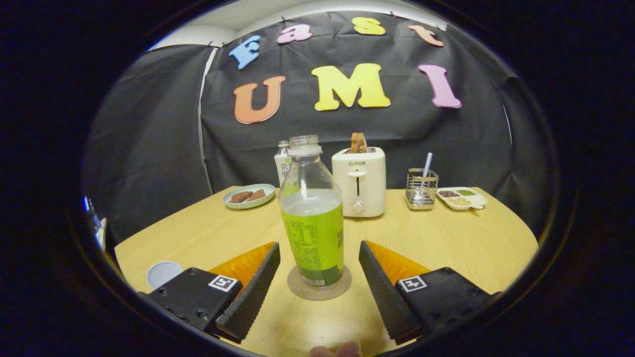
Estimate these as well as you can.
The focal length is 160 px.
Is the bottle located at (309, 196) small enough across to fit a 4cm opening?
(A) Yes (B) No
=> B
Which is farther away in this picture, the white toaster located at (358, 167) or the bottle located at (309, 196)?
(A) the white toaster (B) the bottle
=> A
